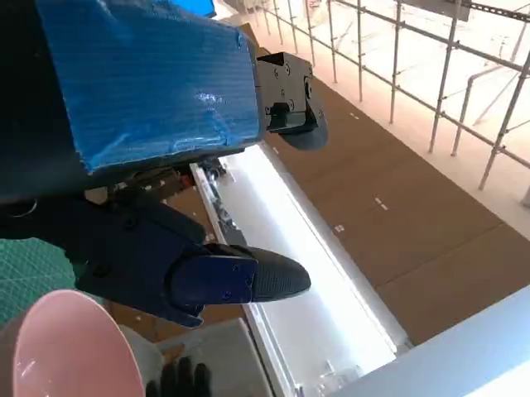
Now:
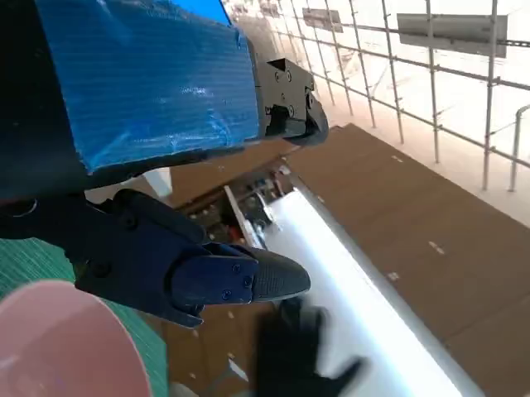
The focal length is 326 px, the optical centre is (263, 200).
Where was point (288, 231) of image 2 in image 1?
[241, 182]
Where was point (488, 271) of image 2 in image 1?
[423, 227]
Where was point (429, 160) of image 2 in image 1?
[384, 119]
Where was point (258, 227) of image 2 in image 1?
[212, 175]
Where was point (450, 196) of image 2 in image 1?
[399, 156]
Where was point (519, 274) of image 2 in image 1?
[449, 230]
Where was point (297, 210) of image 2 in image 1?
[252, 161]
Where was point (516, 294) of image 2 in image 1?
[444, 247]
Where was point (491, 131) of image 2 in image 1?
[444, 95]
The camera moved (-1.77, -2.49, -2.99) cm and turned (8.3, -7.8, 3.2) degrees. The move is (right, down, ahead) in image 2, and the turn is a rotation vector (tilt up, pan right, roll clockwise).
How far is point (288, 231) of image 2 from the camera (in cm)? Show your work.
Match in image 1: (241, 182)
Lens distortion: small
With the camera's turn undone = (241, 182) rotated by (-8.3, 7.8, -3.2) degrees = (286, 229)
Parallax in x = 286 - 288 = -2 px, too small to triangulate
Estimated depth ≈ 310.6 cm
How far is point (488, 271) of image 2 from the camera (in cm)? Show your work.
Match in image 1: (423, 227)
Lens distortion: small
With the camera's turn undone = (423, 227) rotated by (-8.3, 7.8, -3.2) degrees = (490, 268)
Parallax in y = 268 - 271 = -3 px, too small to triangulate
Estimated depth ≈ 184.0 cm
